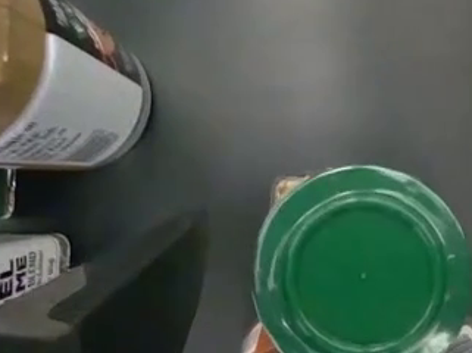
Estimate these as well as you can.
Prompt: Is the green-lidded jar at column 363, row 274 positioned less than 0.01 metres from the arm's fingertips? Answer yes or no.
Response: No.

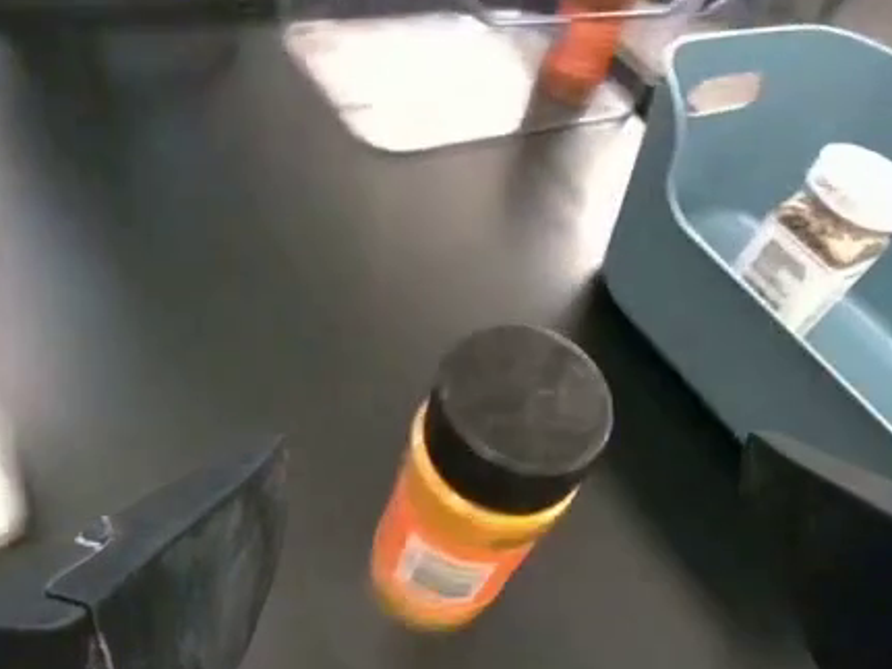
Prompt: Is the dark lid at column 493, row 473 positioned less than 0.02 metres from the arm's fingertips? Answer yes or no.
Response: No.

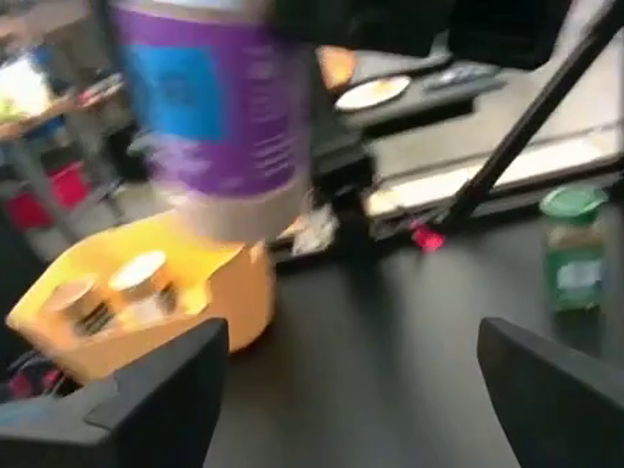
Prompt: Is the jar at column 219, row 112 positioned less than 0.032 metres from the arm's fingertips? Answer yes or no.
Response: No.

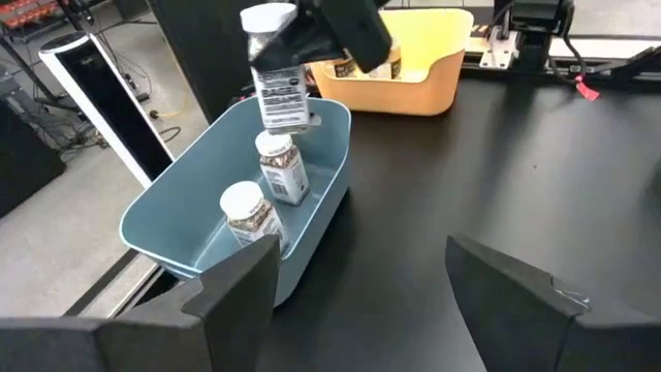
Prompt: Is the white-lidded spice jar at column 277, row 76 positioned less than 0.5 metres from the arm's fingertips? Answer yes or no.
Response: Yes.

